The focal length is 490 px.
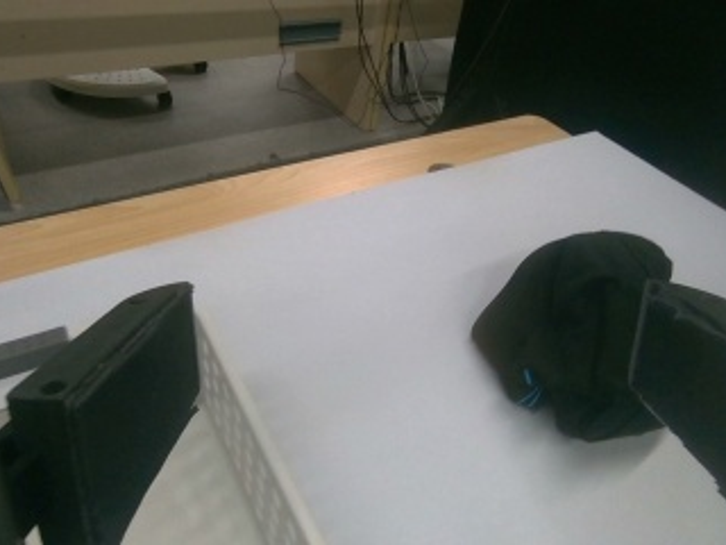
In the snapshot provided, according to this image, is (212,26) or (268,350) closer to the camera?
(268,350)

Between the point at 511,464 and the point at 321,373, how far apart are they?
0.14m

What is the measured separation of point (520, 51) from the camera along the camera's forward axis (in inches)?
53.40

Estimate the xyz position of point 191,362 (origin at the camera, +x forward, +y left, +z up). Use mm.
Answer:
(91, 32, -17)

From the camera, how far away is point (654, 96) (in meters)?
0.94

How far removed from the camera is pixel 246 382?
1.074 ft

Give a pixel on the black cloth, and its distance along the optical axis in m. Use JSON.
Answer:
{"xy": [572, 325], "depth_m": 0.309}

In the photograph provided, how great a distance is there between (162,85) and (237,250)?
1.56m

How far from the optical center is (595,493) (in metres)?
0.30

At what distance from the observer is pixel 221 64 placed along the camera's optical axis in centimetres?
210.6

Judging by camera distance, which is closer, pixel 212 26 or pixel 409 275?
pixel 409 275

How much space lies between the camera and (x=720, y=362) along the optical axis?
0.07 m

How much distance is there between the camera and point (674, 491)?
311 millimetres

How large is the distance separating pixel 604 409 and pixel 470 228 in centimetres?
23.2

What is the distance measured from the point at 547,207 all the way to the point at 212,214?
34.6 cm

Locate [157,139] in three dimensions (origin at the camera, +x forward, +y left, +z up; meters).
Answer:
(1.622, 0.679, 0.439)

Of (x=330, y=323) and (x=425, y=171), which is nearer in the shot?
(x=330, y=323)

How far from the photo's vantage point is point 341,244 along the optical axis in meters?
0.44
